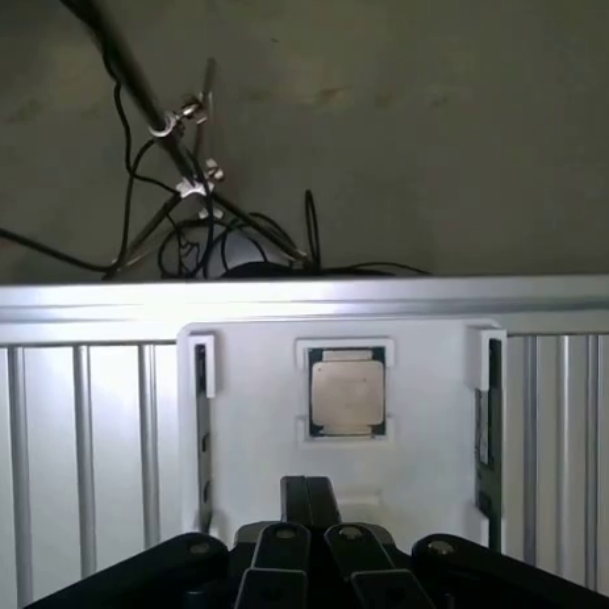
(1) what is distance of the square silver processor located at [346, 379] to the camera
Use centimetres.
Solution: approx. 29.9 cm
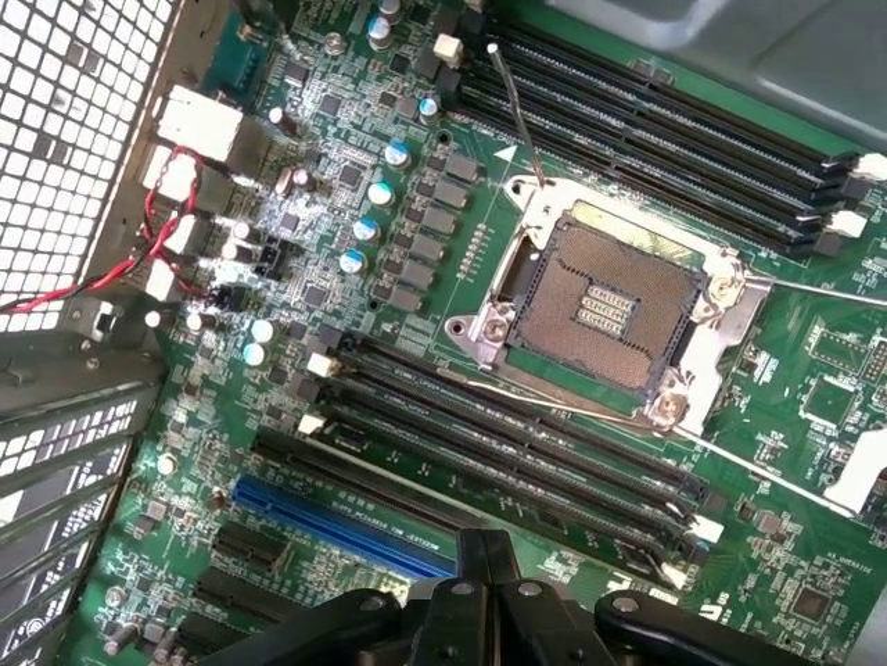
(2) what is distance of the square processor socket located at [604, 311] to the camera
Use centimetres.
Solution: approx. 20.4 cm
